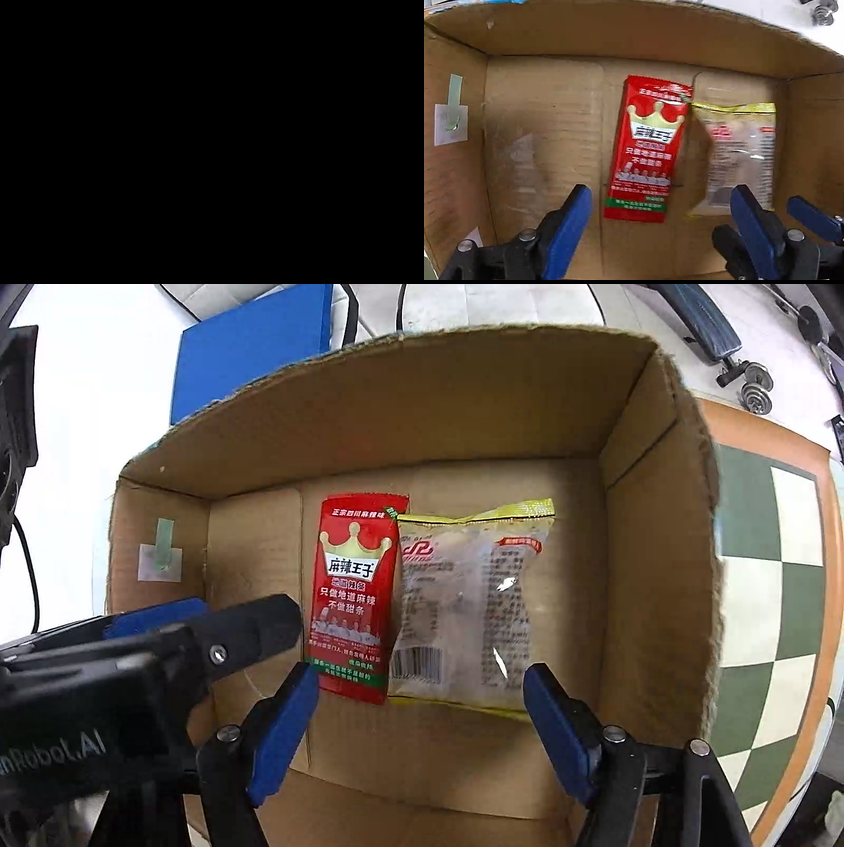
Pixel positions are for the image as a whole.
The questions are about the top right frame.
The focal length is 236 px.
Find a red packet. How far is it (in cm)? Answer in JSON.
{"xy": [649, 148], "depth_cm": 20.4}
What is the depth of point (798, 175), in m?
0.22
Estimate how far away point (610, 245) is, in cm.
20.7
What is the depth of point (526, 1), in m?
0.09
